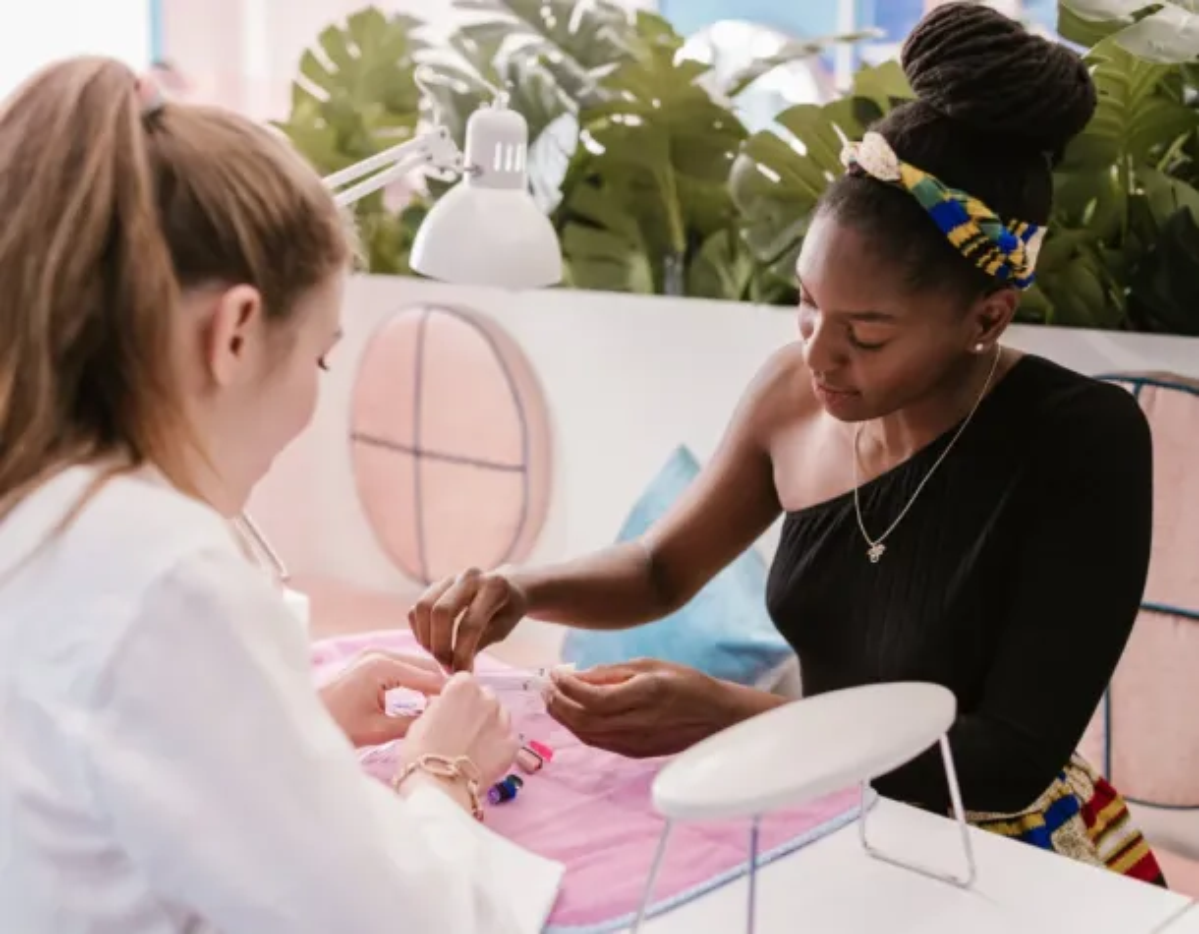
(1) How far from the white desk lamp at (x=455, y=233) is the gold bracelet at (x=449, y=773)?
Solution: 2.3 ft
(2) Which one's nearer, the gold bracelet at (x=449, y=773) or the gold necklace?
Solution: The gold bracelet
(3) What's the depth to the white desk lamp at (x=455, y=233)?
Solution: 7.1 ft
